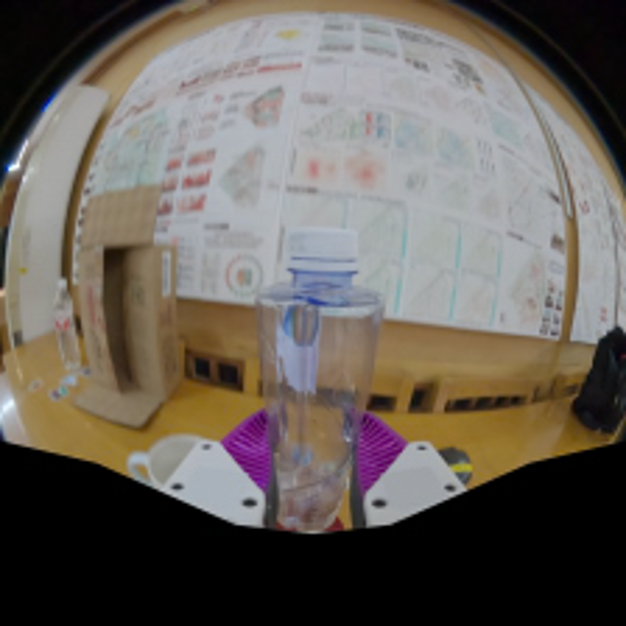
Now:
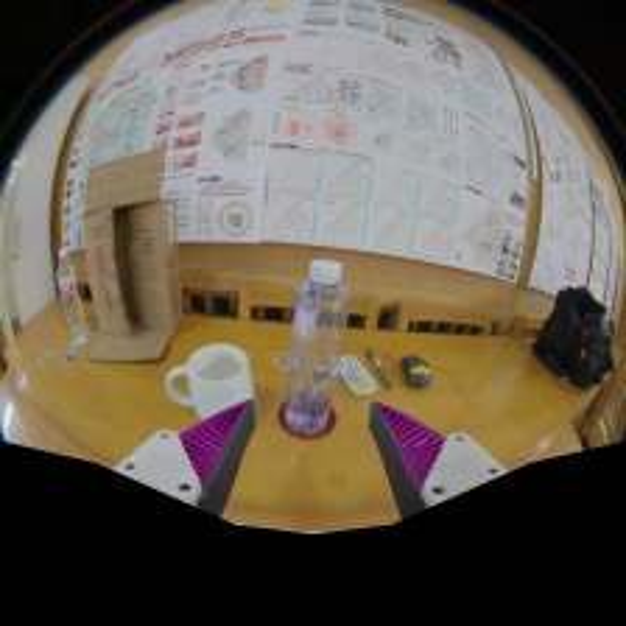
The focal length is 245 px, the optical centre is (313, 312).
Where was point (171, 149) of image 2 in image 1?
[180, 189]
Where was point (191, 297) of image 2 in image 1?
[195, 360]
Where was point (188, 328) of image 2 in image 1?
[183, 396]
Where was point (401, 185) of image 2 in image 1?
[439, 236]
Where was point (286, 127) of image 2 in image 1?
[304, 167]
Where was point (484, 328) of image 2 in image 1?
[526, 396]
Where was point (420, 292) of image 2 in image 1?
[461, 364]
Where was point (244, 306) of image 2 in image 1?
[251, 378]
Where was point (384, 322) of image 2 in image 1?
[417, 402]
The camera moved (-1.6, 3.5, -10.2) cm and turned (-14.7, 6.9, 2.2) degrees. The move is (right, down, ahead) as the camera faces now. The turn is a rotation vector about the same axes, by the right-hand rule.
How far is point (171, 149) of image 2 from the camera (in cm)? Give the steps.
Same point in image 1: (180, 189)
Lens distortion: too large to triangulate
Depth by eye ≈ 44.0 cm
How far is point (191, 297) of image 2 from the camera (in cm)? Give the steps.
Same point in image 1: (195, 360)
Lens distortion: too large to triangulate
Depth by eye ≈ 65.7 cm
